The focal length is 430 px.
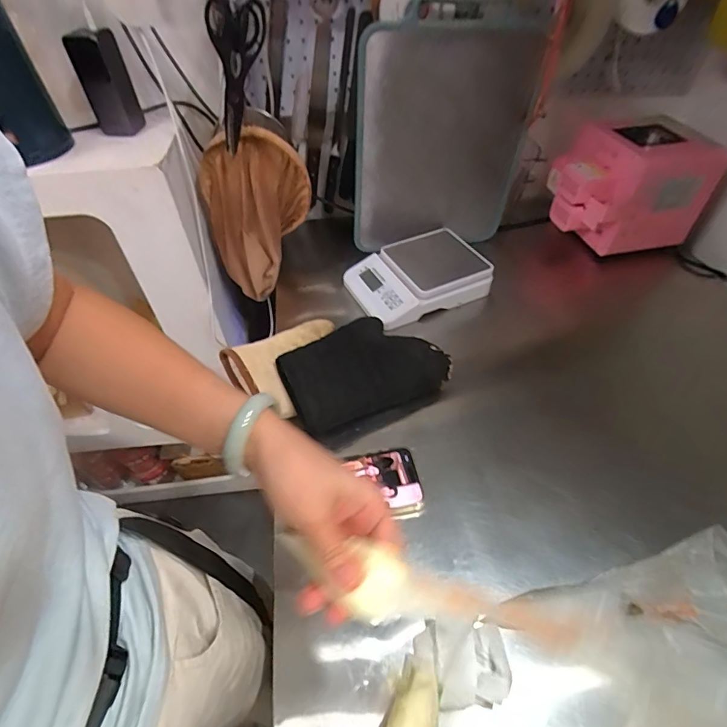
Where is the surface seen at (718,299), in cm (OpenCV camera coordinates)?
(61.2, -11.1, 74.4)

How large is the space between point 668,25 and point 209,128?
0.77 metres

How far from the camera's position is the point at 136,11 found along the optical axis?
1.917ft

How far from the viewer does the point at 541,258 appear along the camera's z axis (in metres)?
0.89

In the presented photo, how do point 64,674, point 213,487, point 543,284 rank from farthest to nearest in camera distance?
point 213,487 > point 543,284 > point 64,674

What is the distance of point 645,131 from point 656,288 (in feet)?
0.90

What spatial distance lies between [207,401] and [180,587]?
16.0cm

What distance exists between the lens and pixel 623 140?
72.2 cm

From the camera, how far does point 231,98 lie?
0.63 metres

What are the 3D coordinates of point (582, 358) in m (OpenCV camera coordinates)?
(0.489, -0.010, 0.961)

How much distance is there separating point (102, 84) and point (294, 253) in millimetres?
510

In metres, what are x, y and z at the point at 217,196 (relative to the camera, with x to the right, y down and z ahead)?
(-0.260, -0.296, 0.765)

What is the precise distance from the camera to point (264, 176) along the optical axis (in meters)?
0.74

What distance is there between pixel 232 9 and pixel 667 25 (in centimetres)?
63.2

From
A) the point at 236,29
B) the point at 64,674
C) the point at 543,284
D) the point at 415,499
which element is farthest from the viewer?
the point at 543,284

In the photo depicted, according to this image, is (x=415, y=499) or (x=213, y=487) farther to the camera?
(x=213, y=487)

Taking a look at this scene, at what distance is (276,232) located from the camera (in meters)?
0.77

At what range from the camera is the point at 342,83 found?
2.669 feet

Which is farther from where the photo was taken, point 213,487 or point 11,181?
point 213,487

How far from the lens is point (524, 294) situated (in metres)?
0.94

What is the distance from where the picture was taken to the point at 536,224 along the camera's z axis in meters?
0.87

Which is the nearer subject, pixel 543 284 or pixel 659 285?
pixel 659 285

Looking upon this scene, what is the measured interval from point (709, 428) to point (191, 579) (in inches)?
37.22
